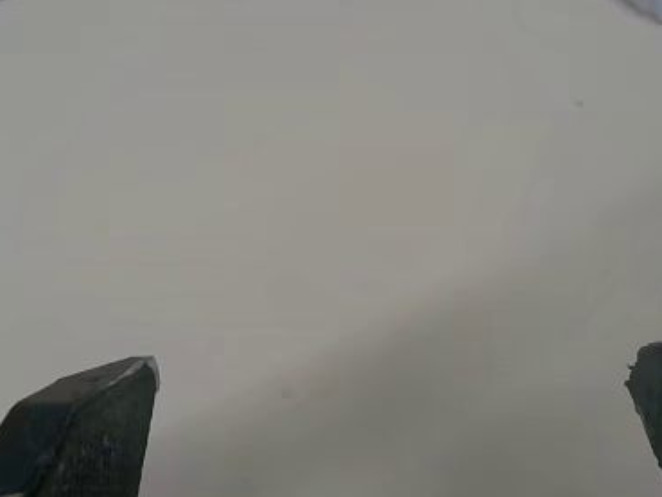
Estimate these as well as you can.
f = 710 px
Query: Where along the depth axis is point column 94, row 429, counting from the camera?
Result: Point column 94, row 429 sits about 7.8 cm away.
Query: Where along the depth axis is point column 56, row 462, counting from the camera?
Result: Point column 56, row 462 sits about 6.7 cm away.
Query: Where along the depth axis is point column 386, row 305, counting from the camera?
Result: Point column 386, row 305 sits about 16.8 cm away.
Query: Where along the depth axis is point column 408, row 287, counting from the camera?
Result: Point column 408, row 287 sits about 17.1 cm away.
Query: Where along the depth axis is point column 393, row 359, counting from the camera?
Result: Point column 393, row 359 sits about 15.7 cm away.
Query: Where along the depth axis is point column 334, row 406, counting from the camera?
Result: Point column 334, row 406 sits about 14.9 cm away.
